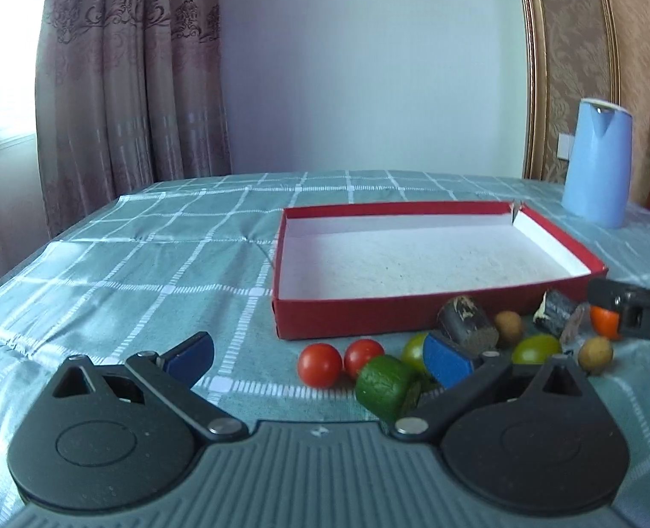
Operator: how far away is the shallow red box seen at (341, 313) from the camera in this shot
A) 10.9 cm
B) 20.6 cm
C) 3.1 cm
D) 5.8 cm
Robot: B
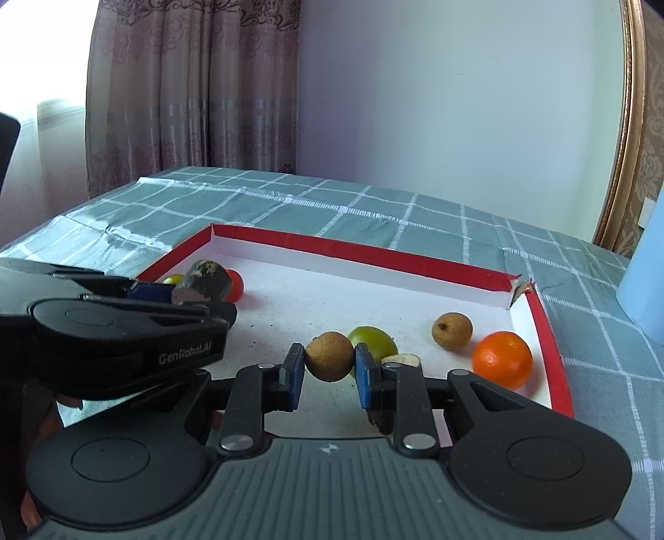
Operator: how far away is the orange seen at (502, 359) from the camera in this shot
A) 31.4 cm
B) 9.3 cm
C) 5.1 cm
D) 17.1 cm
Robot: D
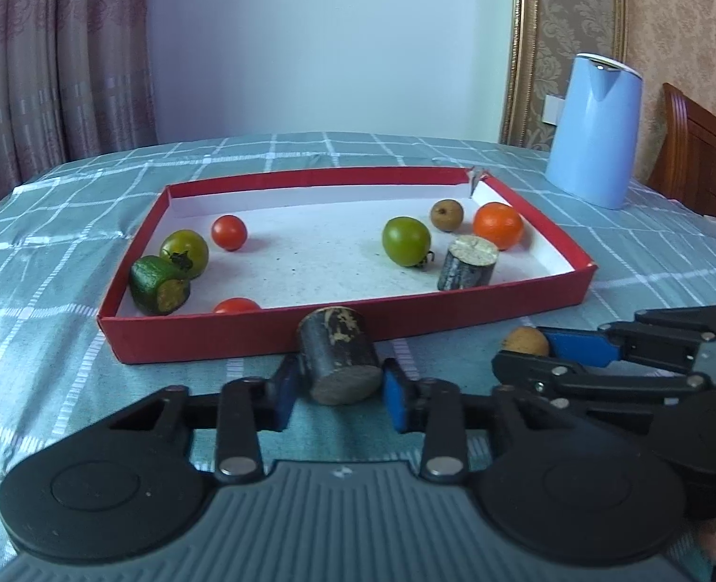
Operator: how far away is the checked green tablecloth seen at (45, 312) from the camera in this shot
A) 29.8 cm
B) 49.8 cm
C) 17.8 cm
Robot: C
